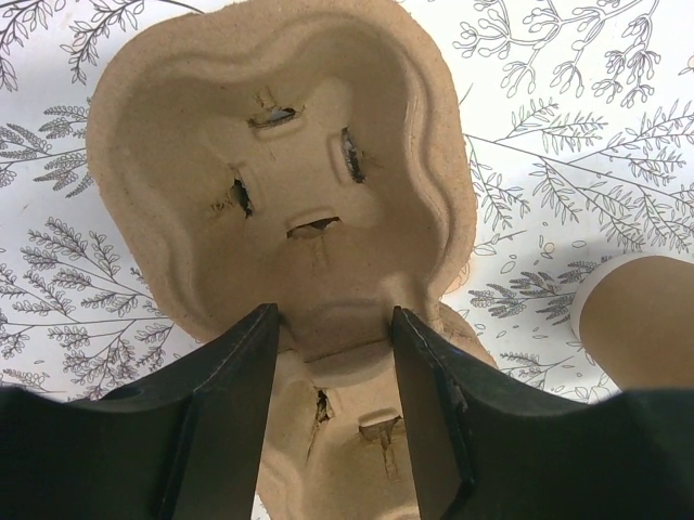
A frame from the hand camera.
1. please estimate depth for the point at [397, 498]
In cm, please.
18.5 cm
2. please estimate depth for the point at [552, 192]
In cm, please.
20.9 cm
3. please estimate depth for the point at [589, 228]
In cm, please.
21.9 cm
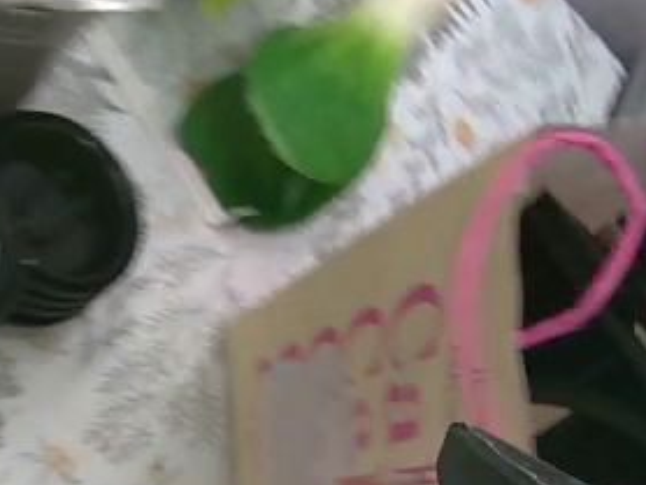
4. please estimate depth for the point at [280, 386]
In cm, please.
43.6 cm
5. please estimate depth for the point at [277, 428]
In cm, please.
43.8 cm
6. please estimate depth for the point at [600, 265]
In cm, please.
27.7 cm
